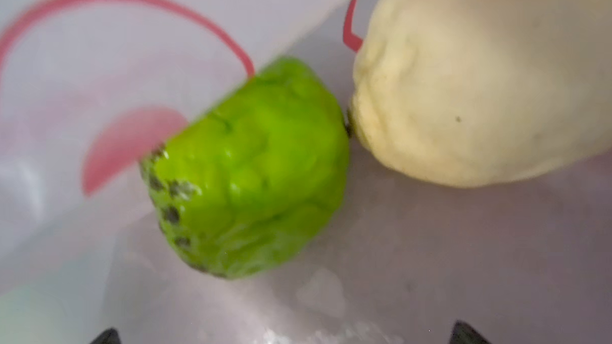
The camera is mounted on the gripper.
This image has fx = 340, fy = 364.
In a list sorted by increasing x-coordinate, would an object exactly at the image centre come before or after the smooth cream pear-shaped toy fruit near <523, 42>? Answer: before
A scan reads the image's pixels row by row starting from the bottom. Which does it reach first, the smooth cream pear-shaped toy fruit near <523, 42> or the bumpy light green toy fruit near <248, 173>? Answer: the bumpy light green toy fruit
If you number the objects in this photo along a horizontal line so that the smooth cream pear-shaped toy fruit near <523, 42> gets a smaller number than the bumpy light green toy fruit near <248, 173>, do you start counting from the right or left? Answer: right
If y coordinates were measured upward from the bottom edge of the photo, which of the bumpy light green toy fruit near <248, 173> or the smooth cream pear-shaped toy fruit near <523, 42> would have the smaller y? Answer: the bumpy light green toy fruit
